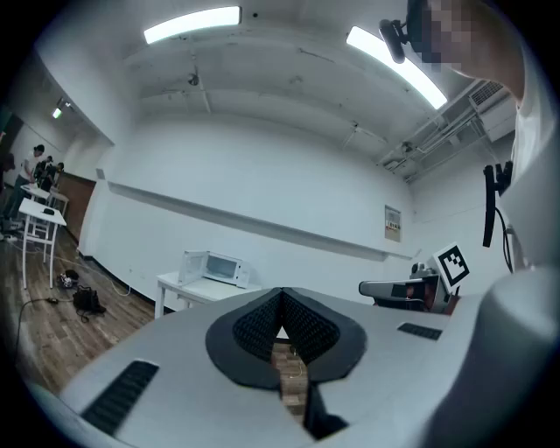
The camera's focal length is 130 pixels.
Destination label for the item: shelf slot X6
- Where along the depth axis is point [340, 131], counting from the camera? (Unit: m)
- ~1.76 metres
- Guess how far the microwave located at [213, 267] is from the lens. (Unit: m)
- ~1.34 metres
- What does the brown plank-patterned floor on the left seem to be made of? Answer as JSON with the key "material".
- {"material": "wood"}
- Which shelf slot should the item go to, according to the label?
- Shelf slot X6
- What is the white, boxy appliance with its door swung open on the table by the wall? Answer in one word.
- Microwave
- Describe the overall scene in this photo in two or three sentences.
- A fisheye view looks past a gripper with dark, textured fingers into a white-walled room with bright ceiling lights. A white appliance with its door open sits on a white table by the wall, and part of a person is visible at the right edge. On the left, people stand near white tables on a wood-look floor.
- How far away does point [217, 236] sit from the point where this was shot? (Unit: m)
- ~1.53 metres
